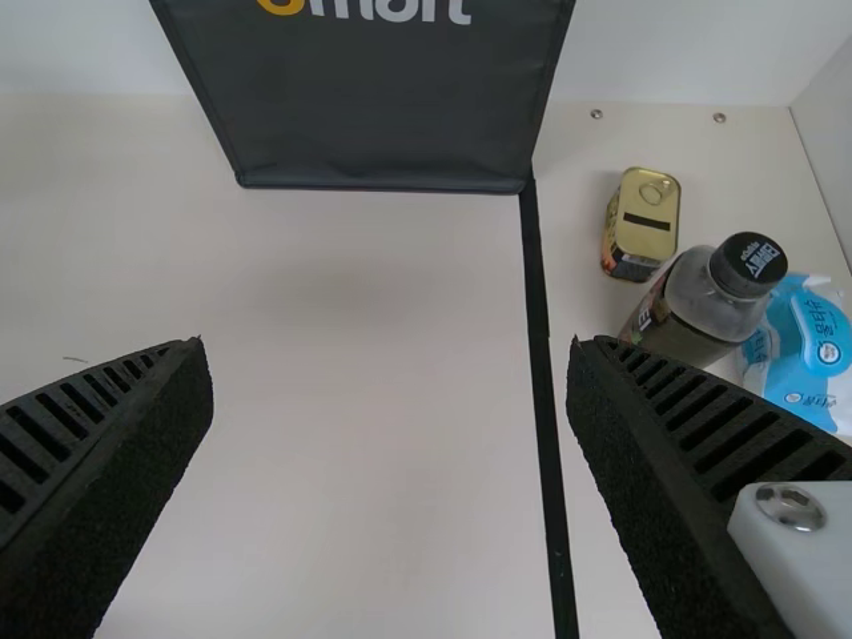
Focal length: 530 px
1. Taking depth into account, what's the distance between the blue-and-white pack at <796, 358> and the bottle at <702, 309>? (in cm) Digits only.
13.1
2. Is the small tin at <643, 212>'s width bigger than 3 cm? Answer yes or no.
Yes.
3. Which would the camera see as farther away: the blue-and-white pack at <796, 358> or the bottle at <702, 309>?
blue-and-white pack
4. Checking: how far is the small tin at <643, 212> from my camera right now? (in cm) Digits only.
47.4
